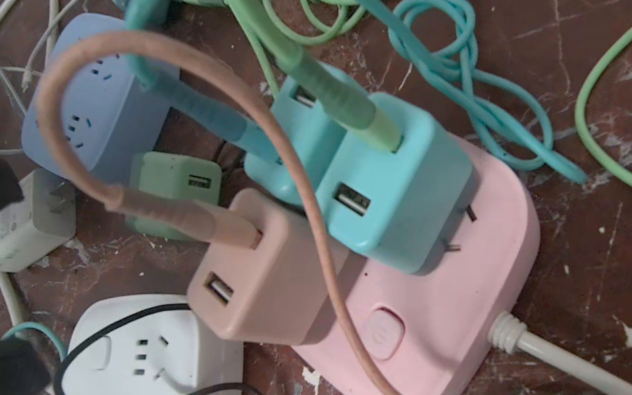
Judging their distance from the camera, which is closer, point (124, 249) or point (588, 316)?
point (588, 316)

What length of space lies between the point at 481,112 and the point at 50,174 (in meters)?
0.309

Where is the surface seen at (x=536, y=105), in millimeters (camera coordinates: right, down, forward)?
(88, -35, 167)

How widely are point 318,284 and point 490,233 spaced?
0.060 meters

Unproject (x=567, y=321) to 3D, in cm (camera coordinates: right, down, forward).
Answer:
(9.1, 4.2, 14.4)

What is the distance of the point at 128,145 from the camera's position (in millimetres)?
308

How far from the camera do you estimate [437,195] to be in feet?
0.416

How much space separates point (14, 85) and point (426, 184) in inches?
17.89

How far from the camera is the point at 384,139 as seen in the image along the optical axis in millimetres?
116

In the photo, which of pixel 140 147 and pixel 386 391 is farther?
pixel 140 147

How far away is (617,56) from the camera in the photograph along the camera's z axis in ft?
0.519

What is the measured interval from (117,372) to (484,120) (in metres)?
0.203

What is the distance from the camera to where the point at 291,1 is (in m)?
0.283

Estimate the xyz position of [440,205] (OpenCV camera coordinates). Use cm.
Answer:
(3.8, 0.2, 13.1)

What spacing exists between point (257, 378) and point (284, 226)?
118 mm

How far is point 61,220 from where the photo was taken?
0.348 m

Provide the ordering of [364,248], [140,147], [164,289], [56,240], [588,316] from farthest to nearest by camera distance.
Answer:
[56,240] → [140,147] → [164,289] → [588,316] → [364,248]

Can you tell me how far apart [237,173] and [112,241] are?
0.107m

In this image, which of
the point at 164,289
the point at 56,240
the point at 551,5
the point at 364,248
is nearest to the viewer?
the point at 364,248

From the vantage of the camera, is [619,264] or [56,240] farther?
[56,240]

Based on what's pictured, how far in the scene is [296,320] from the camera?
151 mm

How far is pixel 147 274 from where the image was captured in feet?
0.968

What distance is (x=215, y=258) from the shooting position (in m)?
0.147
